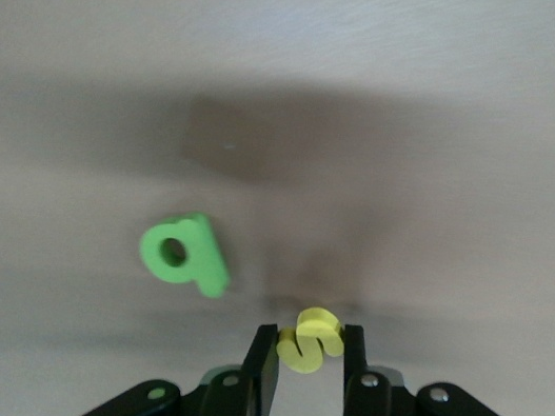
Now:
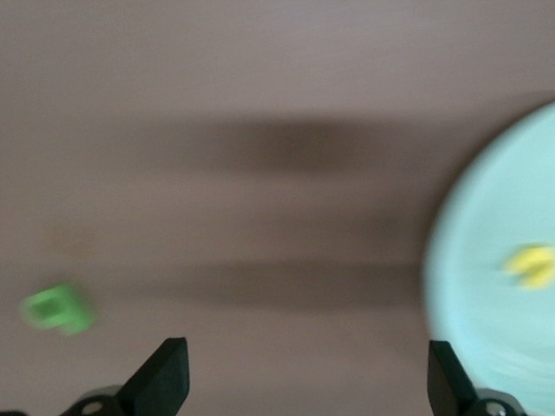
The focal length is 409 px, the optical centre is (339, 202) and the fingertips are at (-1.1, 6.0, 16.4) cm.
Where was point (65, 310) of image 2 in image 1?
[203, 253]
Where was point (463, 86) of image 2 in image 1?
out of view
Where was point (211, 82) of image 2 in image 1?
out of view
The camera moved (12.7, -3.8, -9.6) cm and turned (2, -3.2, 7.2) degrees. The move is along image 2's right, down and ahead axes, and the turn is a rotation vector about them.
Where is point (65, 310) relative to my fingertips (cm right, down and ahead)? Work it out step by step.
Match in image 1: (203, 253)
Lens distortion: small
With the camera's turn undone = (203, 253) rotated by (-2, 3.2, -7.2) degrees = (235, 282)
Parallax in x = 235 - 65 = 170 px
Pixels from centre = 235 - 339 = -104 px
Depth = (focal length * move right - pixels from centre * move ahead) / parallax = (409 * 12.7 - (-104) * (-9.6)) / 170 = (5194.3 - 998.4) / 170 = 4195.9 / 170 = 24.7 cm
Right of the camera: about -16.8 cm
Down from the camera: about 6.6 cm
Offset = (right, down, depth) - fingertips = (-16.8, 6.6, 24.7) - (-1.1, 6.0, 16.4) = (-15.7, 0.6, 8.3) cm
Between the fingers? no
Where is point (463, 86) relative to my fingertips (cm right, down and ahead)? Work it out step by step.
Match in image 1: out of view, so can't triangulate
Estimated depth: about 21.6 cm
Right of the camera = (x - centre x) * depth / focal length = (463 - 339) * 21.6 / 409 = 6.5 cm
Down from the camera = (y - centre y) * depth / focal length = (86 - 202) * 21.6 / 409 = -6.1 cm
Offset = (right, down, depth) - fingertips = (6.5, -6.1, 21.6) - (-1.1, 6.0, 16.4) = (7.6, -12.1, 5.2) cm
Between the fingers? no
